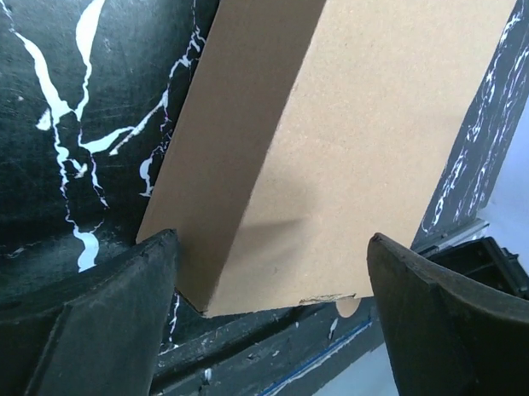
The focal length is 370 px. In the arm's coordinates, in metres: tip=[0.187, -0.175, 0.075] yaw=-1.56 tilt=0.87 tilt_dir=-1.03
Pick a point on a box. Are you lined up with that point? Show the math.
Box: at (338, 77)
Going straight down, the gripper lands at: (270, 238)
Gap right in the picture ≈ 0.035 m
Gap up in the picture ≈ 0.060 m
Picture right, in the arm's axes = (cos(yaw), sin(yaw)) = (cos(-1.56), sin(-1.56)) = (0.011, -1.000)
Picture up, in the arm's axes = (-sin(yaw), cos(yaw)) = (1.000, 0.011)
Move = gap right × picture right + gap up × picture up = 0.035 × (0.011, -1.000) + 0.060 × (1.000, 0.011) = (0.060, -0.034) m
Goal = tip + move = (0.187, -0.175) + (0.060, -0.034) = (0.247, -0.209) m
Length of the move = √(0.060² + (-0.034)²) = 0.069 m
Lined up (within 0.02 m)? 0.069 ≥ 0.02, so no
